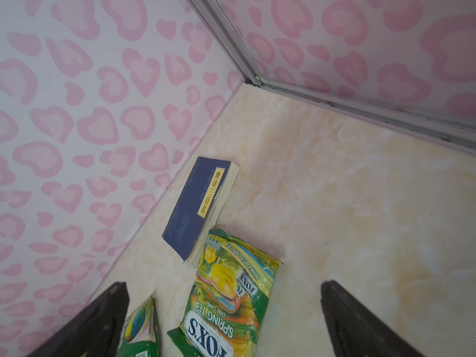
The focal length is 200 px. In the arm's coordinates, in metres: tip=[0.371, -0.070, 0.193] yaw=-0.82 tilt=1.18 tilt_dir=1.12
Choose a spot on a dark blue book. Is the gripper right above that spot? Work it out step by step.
Dark blue book: at (207, 187)
Going straight down, the gripper lands at: (333, 306)
Error right in the picture ≈ -0.169 m
Error up in the picture ≈ 0.189 m
Picture right, in the arm's axes = (cos(yaw), sin(yaw)) = (cos(-0.82), sin(-0.82)) = (0.682, -0.731)
Picture up, in the arm's axes = (-sin(yaw), cos(yaw)) = (0.731, 0.682)
Move = error right · picture right + error up · picture up = -0.169 · (0.682, -0.731) + 0.189 · (0.731, 0.682) = (0.023, 0.252) m
New position = tip + move = (0.371, -0.070) + (0.023, 0.252) = (0.394, 0.182) m
Distance to move = √(0.023² + 0.252²) = 0.253 m
Lined up (within 0.02 m)? 0.253 ≥ 0.02, so no
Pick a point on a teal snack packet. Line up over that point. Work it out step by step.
Teal snack packet: at (138, 339)
Going straight down, the gripper lands at: (333, 306)
Error right in the picture ≈ -0.304 m
Error up in the picture ≈ -0.036 m
Picture right, in the arm's axes = (cos(yaw), sin(yaw)) = (cos(-0.82), sin(-0.82)) = (0.682, -0.731)
Picture up, in the arm's axes = (-sin(yaw), cos(yaw)) = (0.731, 0.682)
Move = error right · picture right + error up · picture up = -0.304 · (0.682, -0.731) + (-0.036) · (0.731, 0.682) = (-0.234, 0.198) m
New position = tip + move = (0.371, -0.070) + (-0.234, 0.198) = (0.137, 0.128) m
Distance to move = √((-0.234)² + 0.198²) = 0.307 m
Lined up before moving (within 0.02 m)? 0.307 ≥ 0.02, so no
